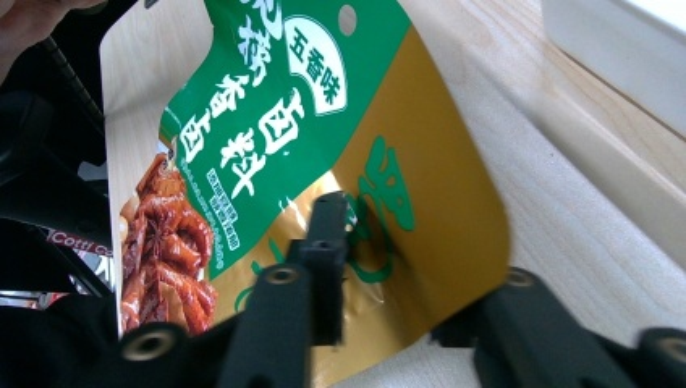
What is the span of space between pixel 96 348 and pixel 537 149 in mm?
361

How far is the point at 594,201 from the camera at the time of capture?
12.3 cm

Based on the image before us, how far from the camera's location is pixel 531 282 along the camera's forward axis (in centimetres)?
6.8

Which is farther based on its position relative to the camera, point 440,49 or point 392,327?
point 440,49

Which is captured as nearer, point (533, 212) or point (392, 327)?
point (392, 327)

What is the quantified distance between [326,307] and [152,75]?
316 mm

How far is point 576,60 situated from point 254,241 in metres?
0.159

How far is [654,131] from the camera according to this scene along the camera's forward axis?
12.2cm

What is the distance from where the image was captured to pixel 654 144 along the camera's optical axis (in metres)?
0.121

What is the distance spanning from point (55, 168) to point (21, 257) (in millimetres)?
982

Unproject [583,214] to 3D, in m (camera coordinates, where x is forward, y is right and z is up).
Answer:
(0.124, 0.085, -0.007)

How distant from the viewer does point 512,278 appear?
0.230 feet

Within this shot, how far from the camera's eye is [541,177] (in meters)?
0.134

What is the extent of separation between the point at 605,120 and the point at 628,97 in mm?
11

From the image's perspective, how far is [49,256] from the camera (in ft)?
3.692

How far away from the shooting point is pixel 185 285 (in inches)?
7.04

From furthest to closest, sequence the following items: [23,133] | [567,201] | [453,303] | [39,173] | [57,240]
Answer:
[57,240], [39,173], [23,133], [567,201], [453,303]

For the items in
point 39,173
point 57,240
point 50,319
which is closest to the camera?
point 50,319

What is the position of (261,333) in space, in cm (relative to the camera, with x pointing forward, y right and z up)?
(5.4, -1.3, -2.2)

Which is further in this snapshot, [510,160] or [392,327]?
[510,160]

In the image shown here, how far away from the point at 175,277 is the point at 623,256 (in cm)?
19.4

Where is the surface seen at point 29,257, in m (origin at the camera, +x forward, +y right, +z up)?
(1.082, -0.969, -0.199)

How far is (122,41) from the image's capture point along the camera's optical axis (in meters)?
0.373
